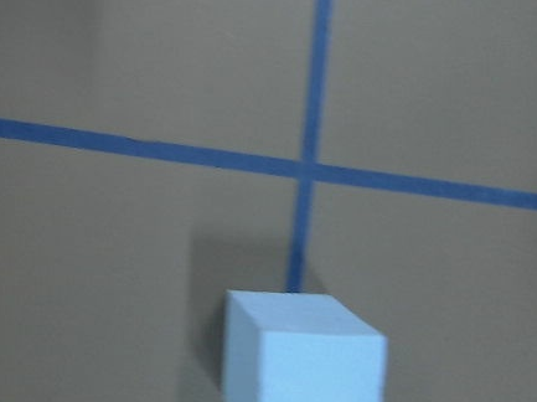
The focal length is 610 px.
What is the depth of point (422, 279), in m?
0.347
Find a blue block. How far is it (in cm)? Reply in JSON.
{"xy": [300, 352], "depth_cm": 26.9}
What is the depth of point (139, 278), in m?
0.327
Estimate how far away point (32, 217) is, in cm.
32.0
